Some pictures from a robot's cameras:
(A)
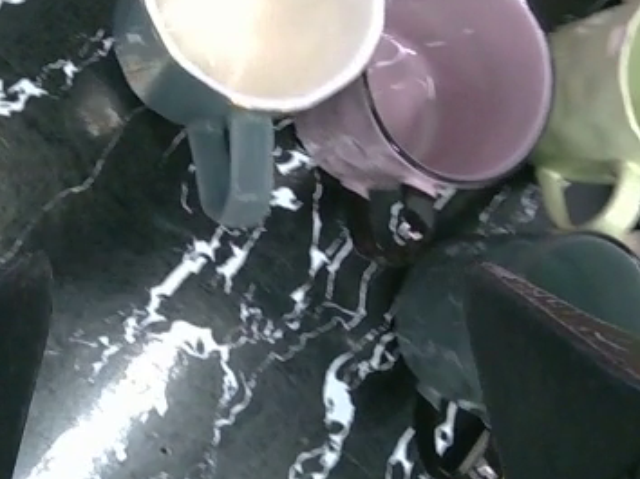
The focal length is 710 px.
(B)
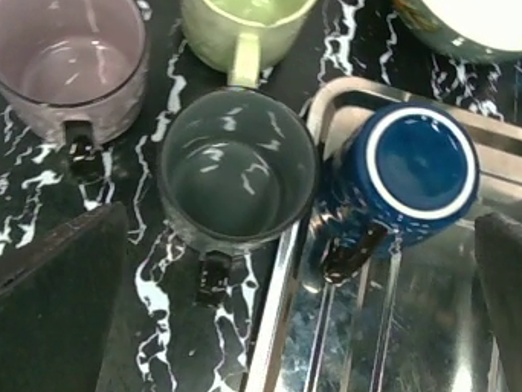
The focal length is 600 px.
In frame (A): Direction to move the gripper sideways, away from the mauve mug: left.
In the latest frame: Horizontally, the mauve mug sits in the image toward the left.
